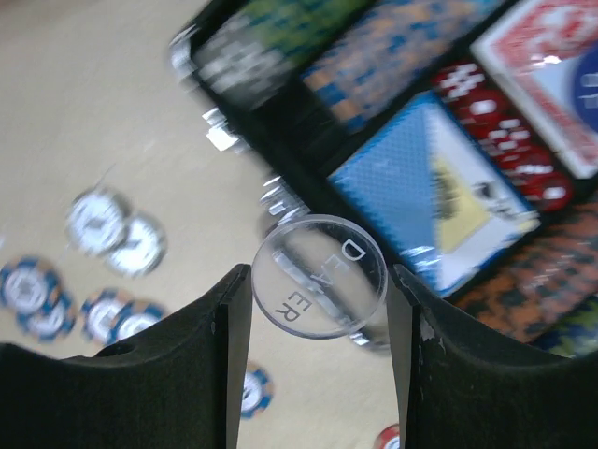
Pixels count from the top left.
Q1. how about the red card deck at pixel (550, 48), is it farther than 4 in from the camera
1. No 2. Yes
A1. 2.

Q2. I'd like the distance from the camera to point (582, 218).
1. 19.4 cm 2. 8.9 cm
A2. 1.

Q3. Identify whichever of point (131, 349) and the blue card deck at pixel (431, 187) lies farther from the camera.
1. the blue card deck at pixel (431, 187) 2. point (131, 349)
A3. 1.

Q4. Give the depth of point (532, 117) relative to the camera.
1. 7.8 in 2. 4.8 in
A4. 1.

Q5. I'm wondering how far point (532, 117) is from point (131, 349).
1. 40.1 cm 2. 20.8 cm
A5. 2.

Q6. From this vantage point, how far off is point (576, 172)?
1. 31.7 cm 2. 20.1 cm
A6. 2.

